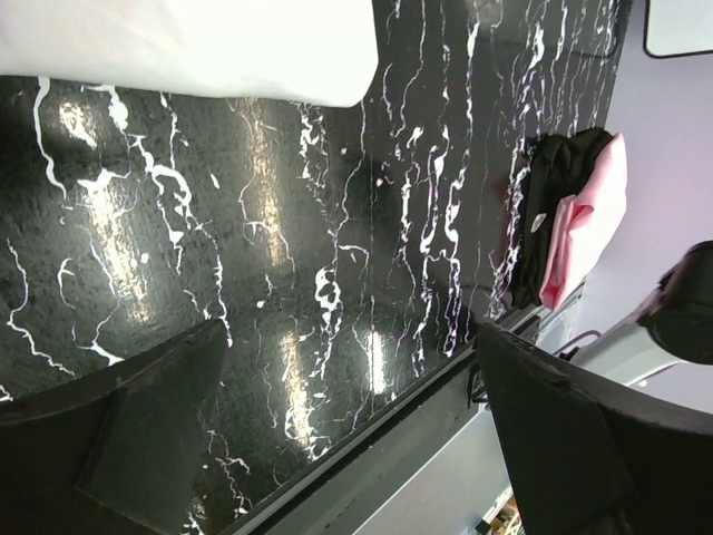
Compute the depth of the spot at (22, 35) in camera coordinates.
~161 mm
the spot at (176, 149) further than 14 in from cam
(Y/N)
N
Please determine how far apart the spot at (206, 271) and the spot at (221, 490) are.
~192 mm
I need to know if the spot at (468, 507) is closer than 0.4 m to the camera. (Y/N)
N
